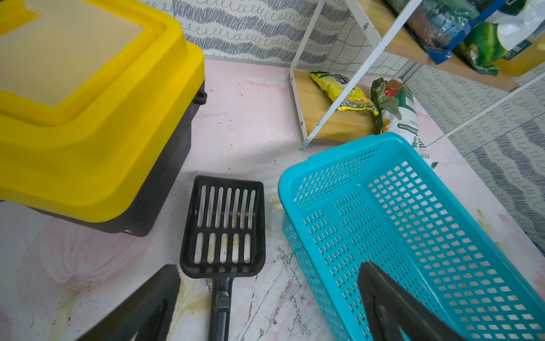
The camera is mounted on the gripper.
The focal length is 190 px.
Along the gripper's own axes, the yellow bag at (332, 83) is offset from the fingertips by 13.5cm right, 5.2cm up and 37.9cm forward.
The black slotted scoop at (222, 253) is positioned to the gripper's left.
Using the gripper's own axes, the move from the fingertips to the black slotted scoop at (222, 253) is 6.2cm left, 12.2cm down and 11.4cm forward.
